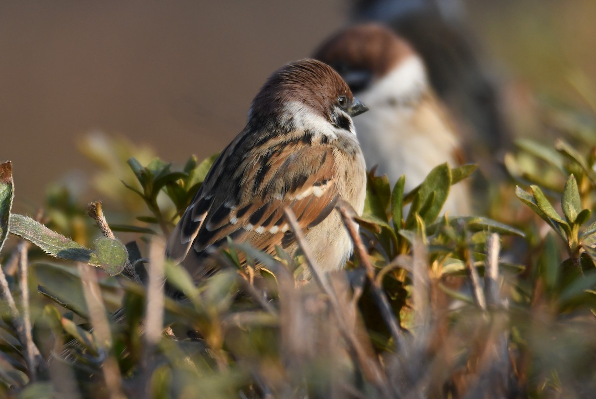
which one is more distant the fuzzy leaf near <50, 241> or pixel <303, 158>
Pixel <303, 158> is further away.

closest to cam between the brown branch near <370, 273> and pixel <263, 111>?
It's the brown branch near <370, 273>.

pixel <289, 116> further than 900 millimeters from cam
No

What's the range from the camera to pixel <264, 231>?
It's about 356 millimeters away.

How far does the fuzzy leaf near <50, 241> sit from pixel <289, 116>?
147 millimeters or so.

